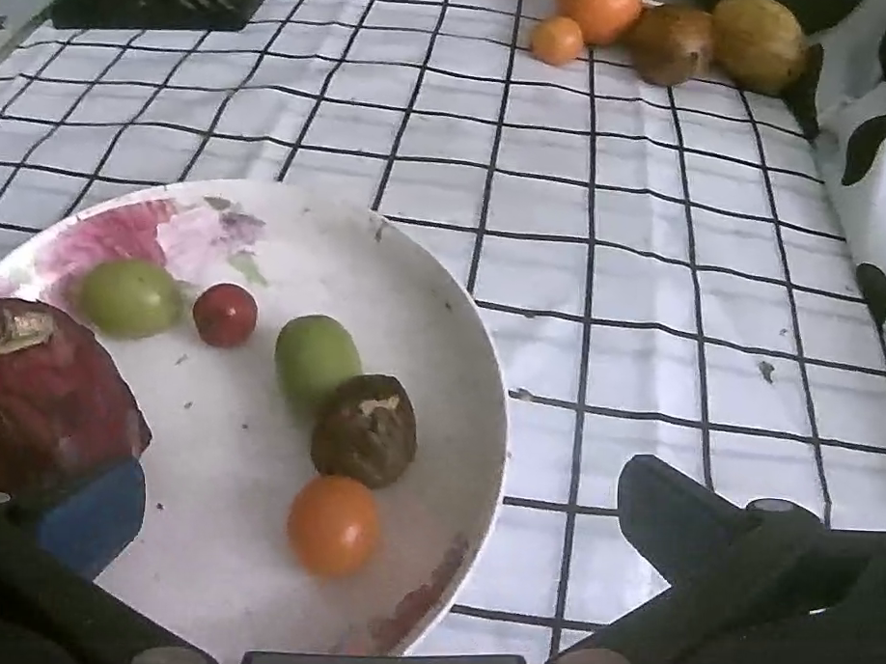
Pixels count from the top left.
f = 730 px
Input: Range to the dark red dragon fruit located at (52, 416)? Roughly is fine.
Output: 17 cm.
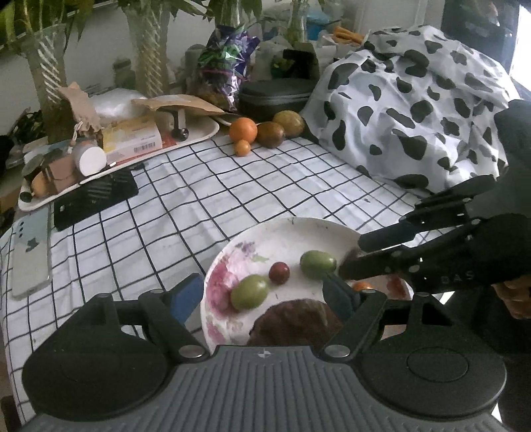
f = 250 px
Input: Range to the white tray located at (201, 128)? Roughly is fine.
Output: 47 cm.
